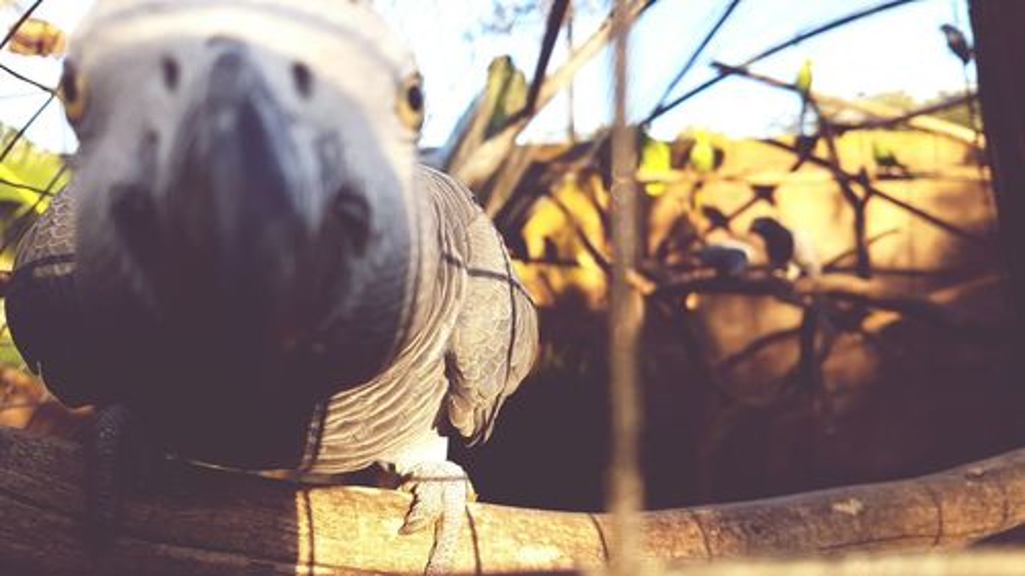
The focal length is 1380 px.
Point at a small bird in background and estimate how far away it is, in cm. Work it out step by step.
Location: (786, 249)
Edges: (755, 220), (816, 275)
Size in the image = sqrt((816 - 755)**2 + (275 - 220)**2) = 82 px
Actual size ~ 13.0 cm
Depth = focal length * actual size / size in the image = 1380 * 13.0 / 82 = 218.8 cm
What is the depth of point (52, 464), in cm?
86.3
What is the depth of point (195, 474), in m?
0.896
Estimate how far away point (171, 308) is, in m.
0.604
